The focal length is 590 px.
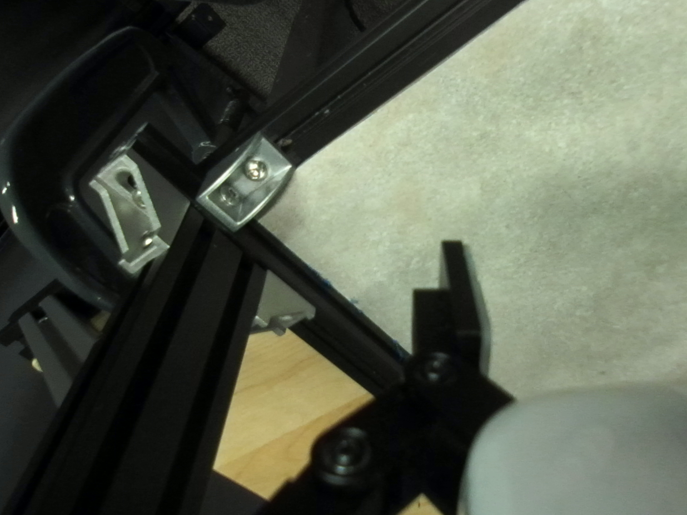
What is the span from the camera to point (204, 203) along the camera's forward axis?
22.3 centimetres

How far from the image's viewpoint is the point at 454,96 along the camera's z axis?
0.210 metres

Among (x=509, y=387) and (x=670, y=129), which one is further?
(x=509, y=387)

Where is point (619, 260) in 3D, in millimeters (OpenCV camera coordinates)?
(122, 1, 253)

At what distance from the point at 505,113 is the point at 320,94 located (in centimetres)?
6.8

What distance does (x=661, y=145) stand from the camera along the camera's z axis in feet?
0.714

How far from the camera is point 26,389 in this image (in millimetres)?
530

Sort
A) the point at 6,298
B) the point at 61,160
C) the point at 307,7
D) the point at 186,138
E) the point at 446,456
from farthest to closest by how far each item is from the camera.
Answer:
the point at 307,7
the point at 6,298
the point at 186,138
the point at 61,160
the point at 446,456

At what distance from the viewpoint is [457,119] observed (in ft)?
0.709

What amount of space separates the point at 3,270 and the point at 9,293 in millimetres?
25

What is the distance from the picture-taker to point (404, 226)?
0.248 m

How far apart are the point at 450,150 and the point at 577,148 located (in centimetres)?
4.9

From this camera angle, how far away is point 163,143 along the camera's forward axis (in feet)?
0.729

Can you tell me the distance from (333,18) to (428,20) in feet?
3.038

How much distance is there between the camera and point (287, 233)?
25.3cm

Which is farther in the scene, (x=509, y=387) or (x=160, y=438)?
(x=509, y=387)

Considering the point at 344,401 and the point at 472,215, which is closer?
the point at 472,215

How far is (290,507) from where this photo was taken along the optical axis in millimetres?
92

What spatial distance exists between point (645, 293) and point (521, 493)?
9.04 inches

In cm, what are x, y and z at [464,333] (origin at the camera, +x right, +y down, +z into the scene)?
(2.3, 1.4, 11.0)

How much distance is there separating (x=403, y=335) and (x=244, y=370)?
8.7 cm

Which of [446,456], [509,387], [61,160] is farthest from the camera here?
[509,387]

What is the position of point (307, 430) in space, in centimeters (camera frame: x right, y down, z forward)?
(-2.0, 9.9, 34.3)
